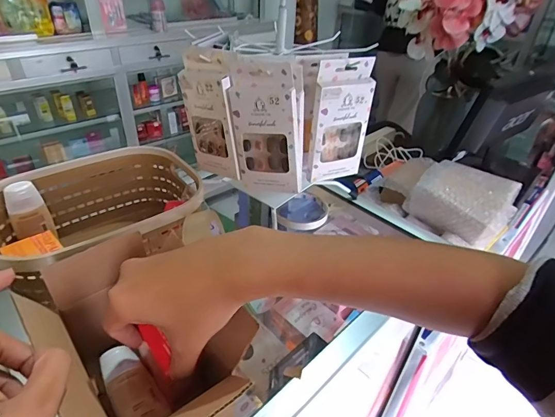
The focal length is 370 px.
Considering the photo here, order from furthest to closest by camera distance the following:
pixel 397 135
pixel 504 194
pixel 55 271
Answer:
1. pixel 397 135
2. pixel 504 194
3. pixel 55 271

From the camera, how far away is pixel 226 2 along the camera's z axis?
224.3 cm

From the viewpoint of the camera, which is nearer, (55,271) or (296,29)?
(55,271)

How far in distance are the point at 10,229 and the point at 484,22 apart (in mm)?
1125

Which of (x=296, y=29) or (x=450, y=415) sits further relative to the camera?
(x=296, y=29)

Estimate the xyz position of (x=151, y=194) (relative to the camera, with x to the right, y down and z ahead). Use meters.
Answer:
(-0.174, -0.020, 0.518)

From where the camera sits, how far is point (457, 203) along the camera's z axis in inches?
27.13

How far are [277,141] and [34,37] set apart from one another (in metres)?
1.516

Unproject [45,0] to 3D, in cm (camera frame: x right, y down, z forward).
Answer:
(-92.6, -83.1, 149.4)

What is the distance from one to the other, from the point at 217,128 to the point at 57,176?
19.7cm

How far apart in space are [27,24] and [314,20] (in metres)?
1.631

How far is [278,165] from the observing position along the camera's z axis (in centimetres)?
42.0

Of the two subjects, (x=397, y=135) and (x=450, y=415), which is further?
(x=397, y=135)

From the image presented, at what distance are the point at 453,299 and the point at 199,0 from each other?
87.95 inches

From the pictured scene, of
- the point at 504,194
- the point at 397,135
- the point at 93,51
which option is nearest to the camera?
the point at 504,194

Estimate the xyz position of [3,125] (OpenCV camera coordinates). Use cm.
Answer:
(-105.9, -32.2, 144.6)

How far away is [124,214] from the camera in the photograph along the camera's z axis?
51.2 cm

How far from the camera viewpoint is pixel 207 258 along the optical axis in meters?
0.230

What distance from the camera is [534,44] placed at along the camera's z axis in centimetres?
126.4

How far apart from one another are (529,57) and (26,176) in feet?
5.025

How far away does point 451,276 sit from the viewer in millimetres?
246

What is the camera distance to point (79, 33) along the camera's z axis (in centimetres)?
159.2

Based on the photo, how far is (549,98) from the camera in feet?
3.281
